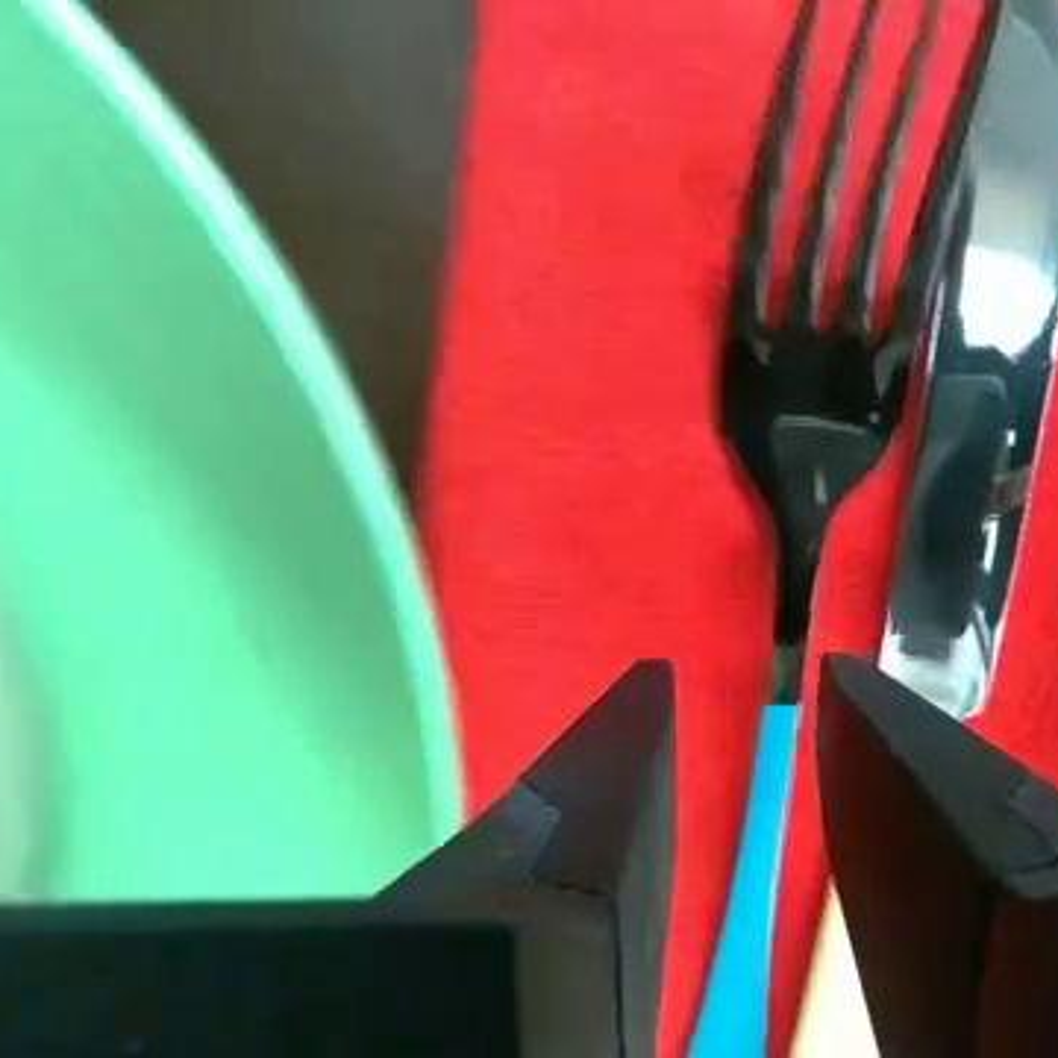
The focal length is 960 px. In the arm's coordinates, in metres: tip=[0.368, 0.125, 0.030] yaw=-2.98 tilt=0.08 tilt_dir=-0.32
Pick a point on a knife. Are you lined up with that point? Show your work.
Knife: pixel (1006, 295)
Where the gripper would land: (738, 586)
Gap right in the image: about 0.034 m
Gap up in the image: about 0.042 m
Image right, in the arm's axes = (cos(yaw), sin(yaw)) = (cos(-2.98), sin(-2.98)) = (-0.987, -0.161)
Image up, in the arm's axes = (-sin(yaw), cos(yaw)) = (0.161, -0.987)
Move = gap right * image right + gap up * image up = 0.034 * (-0.987, -0.161) + 0.042 * (0.161, -0.987) = (-0.027, -0.047) m
Target = tip + move = (0.368, 0.125) + (-0.027, -0.047) = (0.341, 0.078) m
Distance to move = sqrt((-0.027)^2 + (-0.047)^2) = 0.054 m
Lined up (within 0.02 m)? 0.054 >= 0.02, so no
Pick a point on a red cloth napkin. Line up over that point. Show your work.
Red cloth napkin: pixel (595, 542)
Where the gripper would land: (738, 586)
Gap right in the image: about -0.021 m
Gap up in the image: about 0.007 m
Image right, in the arm's axes = (cos(yaw), sin(yaw)) = (cos(-2.98), sin(-2.98)) = (-0.987, -0.161)
Image up, in the arm's axes = (-sin(yaw), cos(yaw)) = (0.161, -0.987)
Move = gap right * image right + gap up * image up = -0.021 * (-0.987, -0.161) + 0.007 * (0.161, -0.987) = (0.022, -0.004) m
Target = tip + move = (0.368, 0.125) + (0.022, -0.004) = (0.390, 0.121) m
Distance to move = sqrt(0.022^2 + (-0.004)^2) = 0.022 m
Already lined up (within 0.02 m)? 0.022 >= 0.02, so no
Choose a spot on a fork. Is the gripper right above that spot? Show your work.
Fork: pixel (818, 362)
Where the gripper would land: (738, 586)
Gap right in the image: about 0.009 m
Gap up in the image: about 0.033 m
Image right, in the arm's axes = (cos(yaw), sin(yaw)) = (cos(-2.98), sin(-2.98)) = (-0.987, -0.161)
Image up, in the arm's axes = (-sin(yaw), cos(yaw)) = (0.161, -0.987)
Move = gap right * image right + gap up * image up = 0.009 * (-0.987, -0.161) + 0.033 * (0.161, -0.987) = (-0.004, -0.034) m
Target = tip + move = (0.368, 0.125) + (-0.004, -0.034) = (0.364, 0.091) m
Distance to move = sqrt((-0.004)^2 + (-0.034)^2) = 0.034 m
Lined up (within 0.02 m)? 0.034 >= 0.02, so no
